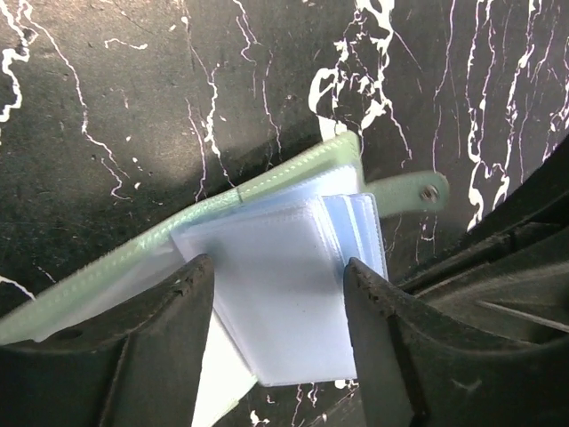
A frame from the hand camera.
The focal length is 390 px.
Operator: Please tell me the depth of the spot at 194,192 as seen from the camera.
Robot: The spot at 194,192 appears at a camera distance of 15.2 centimetres.
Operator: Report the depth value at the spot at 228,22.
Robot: The spot at 228,22 lies at roughly 14.0 centimetres from the camera.
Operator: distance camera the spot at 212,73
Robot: The camera sees the spot at 212,73 at a depth of 14.2 centimetres.
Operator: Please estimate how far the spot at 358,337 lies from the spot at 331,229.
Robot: The spot at 358,337 and the spot at 331,229 sit about 4.0 centimetres from each other.
